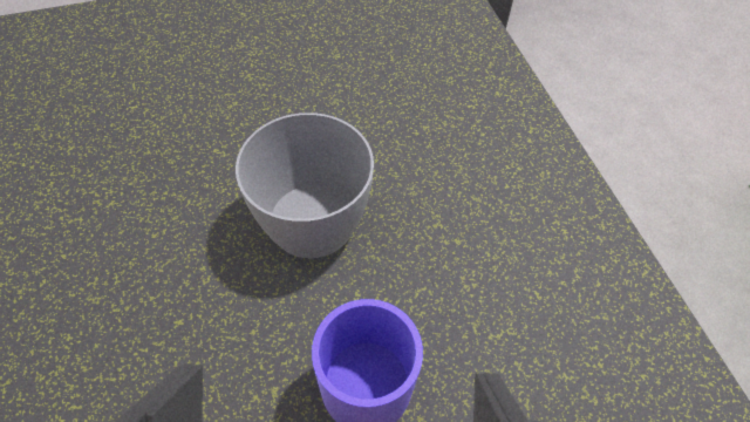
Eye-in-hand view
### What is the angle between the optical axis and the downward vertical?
34 deg

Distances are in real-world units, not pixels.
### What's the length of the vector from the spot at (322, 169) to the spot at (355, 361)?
15.0 centimetres

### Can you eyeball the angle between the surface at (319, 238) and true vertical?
9 deg

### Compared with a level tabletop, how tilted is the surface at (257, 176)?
80 deg

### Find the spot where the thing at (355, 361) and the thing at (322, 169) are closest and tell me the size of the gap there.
5.6 centimetres

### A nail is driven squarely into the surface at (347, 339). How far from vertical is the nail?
88 deg

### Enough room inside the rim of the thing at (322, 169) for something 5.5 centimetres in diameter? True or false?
True

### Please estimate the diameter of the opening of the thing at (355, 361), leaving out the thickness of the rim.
5.3 centimetres

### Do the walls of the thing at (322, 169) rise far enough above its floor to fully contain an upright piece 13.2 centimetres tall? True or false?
False

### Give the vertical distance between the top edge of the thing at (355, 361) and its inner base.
5.6 centimetres

